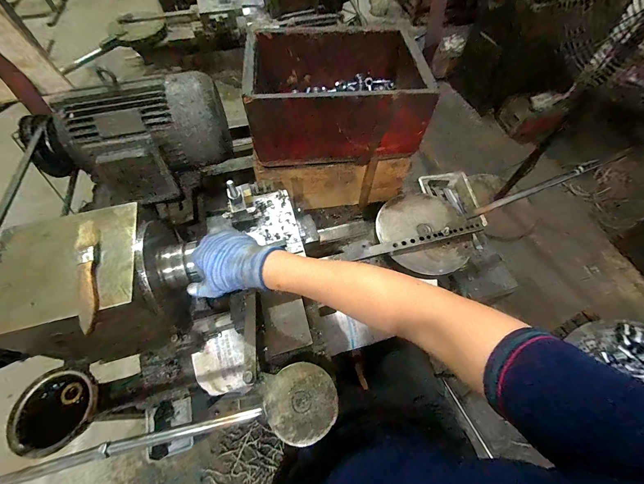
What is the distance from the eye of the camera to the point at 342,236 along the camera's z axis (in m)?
0.60

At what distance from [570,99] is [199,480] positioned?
110.20 inches

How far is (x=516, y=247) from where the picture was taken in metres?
1.55

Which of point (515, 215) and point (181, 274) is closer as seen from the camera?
point (181, 274)

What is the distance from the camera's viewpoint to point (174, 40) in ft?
3.33

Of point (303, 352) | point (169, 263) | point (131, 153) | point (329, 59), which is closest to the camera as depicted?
point (169, 263)

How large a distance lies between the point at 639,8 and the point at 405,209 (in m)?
1.28

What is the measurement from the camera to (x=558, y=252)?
5.173 feet

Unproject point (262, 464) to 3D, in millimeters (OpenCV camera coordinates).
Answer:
(-220, 826, 1059)

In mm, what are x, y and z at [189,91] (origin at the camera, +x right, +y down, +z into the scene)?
(-262, -298, 564)

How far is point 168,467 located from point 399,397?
1076mm

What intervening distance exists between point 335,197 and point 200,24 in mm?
848

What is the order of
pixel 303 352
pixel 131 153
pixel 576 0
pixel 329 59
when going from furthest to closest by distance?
pixel 576 0
pixel 329 59
pixel 131 153
pixel 303 352

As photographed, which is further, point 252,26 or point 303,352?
point 252,26

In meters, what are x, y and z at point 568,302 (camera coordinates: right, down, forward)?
(1.307, 0.323, 1.510)

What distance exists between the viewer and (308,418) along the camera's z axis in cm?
38.9

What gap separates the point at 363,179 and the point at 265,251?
1.313 ft

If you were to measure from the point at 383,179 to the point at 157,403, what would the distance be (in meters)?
0.69

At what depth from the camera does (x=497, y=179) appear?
1.64 metres

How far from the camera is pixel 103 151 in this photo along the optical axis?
518mm

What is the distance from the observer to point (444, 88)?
7.561 feet

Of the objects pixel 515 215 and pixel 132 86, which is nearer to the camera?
pixel 132 86

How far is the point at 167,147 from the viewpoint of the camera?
58.4 centimetres
